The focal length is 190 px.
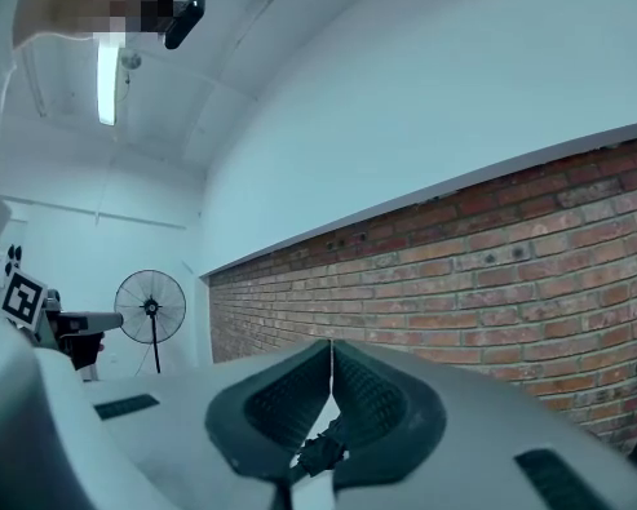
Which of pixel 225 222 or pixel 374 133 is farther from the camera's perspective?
pixel 225 222

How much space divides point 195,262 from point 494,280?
9.477ft

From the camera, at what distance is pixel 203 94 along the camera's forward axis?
1477mm

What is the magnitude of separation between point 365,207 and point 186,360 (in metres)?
2.78

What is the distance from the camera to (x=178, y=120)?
5.674 ft

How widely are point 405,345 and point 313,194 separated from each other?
69.7 centimetres

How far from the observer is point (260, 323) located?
53.14 inches

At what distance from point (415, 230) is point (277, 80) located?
1.72 meters

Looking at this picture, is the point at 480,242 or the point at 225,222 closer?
the point at 480,242

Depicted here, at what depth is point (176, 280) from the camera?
2224mm

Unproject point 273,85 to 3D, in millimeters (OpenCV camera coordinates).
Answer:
(-426, -1449, 1329)

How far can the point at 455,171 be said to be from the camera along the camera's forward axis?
41.2cm

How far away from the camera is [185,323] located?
218.8cm

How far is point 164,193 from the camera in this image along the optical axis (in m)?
2.25

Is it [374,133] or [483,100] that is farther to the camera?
[374,133]

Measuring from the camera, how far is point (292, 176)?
0.94m

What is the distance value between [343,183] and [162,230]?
2.61 meters

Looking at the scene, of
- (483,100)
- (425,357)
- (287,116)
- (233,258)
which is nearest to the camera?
(483,100)

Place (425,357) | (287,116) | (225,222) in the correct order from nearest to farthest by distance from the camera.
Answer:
1. (425,357)
2. (287,116)
3. (225,222)

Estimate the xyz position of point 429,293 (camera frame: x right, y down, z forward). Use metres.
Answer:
(0.359, 0.133, 0.576)

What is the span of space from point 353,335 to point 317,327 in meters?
0.22

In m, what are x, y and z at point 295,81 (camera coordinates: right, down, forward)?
(-0.188, -1.195, 1.064)

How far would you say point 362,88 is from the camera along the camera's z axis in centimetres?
64.3
